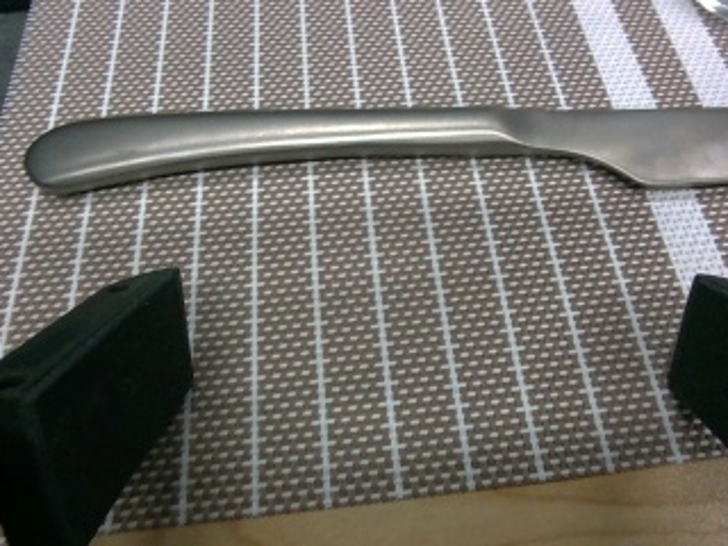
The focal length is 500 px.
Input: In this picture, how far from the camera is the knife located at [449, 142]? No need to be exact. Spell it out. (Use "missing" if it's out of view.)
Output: eleven centimetres
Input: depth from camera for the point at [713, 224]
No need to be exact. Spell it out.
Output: eleven centimetres
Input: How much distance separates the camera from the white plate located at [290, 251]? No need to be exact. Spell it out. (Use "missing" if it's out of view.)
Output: missing
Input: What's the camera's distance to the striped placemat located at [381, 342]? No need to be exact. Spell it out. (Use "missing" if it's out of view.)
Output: ten centimetres
